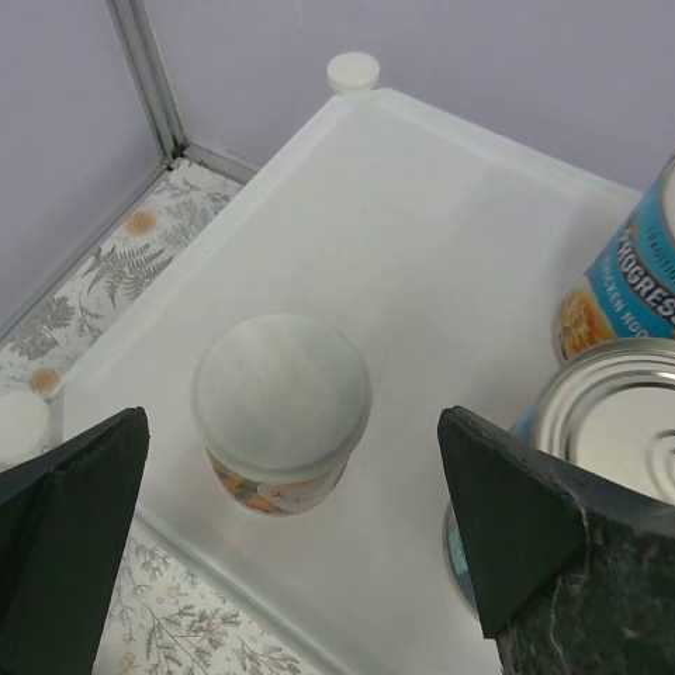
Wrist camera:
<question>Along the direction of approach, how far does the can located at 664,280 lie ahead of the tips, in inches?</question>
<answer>Approximately 2.4 in.</answer>
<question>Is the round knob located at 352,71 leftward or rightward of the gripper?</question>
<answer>Right.</answer>
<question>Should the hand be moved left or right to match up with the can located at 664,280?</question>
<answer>Right.</answer>
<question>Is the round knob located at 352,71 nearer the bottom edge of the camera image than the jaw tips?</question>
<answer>No.</answer>
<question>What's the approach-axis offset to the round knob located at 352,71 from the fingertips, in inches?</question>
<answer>Approximately 11.6 in.</answer>
